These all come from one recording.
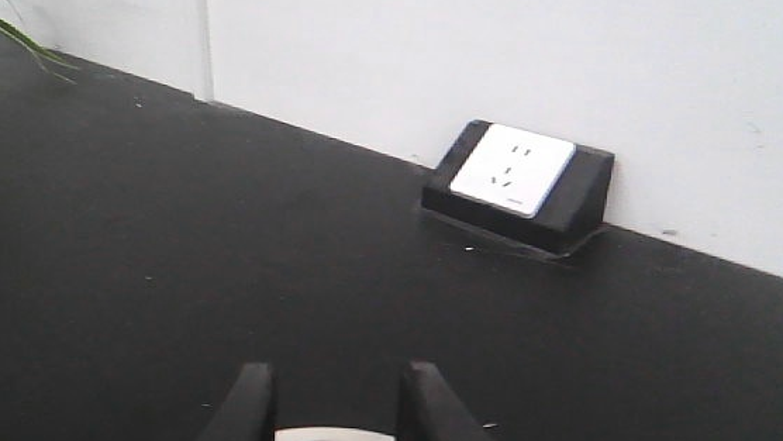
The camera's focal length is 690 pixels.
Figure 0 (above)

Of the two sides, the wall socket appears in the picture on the right.
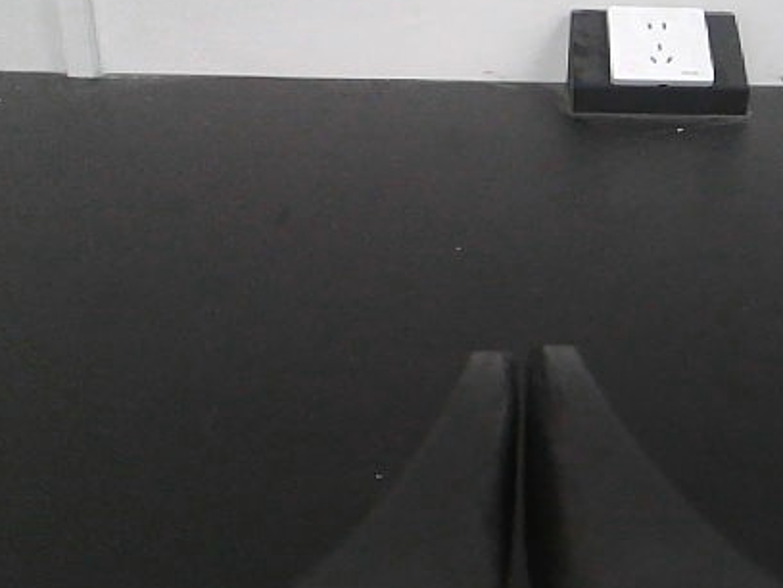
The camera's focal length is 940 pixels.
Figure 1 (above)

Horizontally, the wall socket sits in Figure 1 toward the right.
